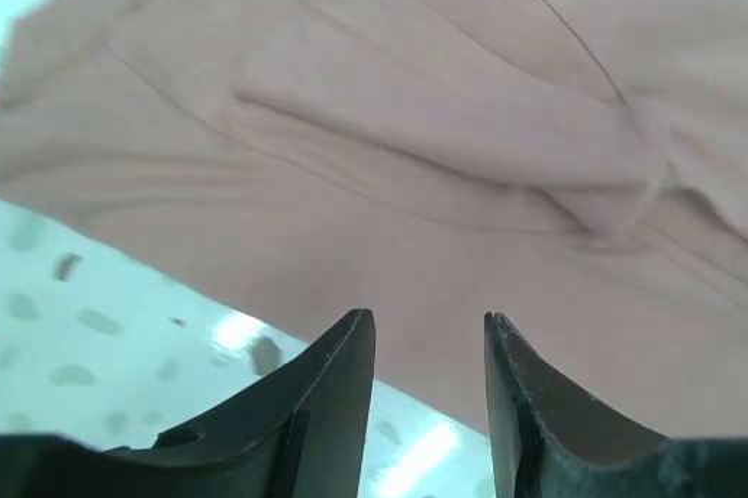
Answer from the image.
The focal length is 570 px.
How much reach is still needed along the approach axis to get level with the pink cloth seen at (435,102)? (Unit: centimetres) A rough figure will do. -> 13
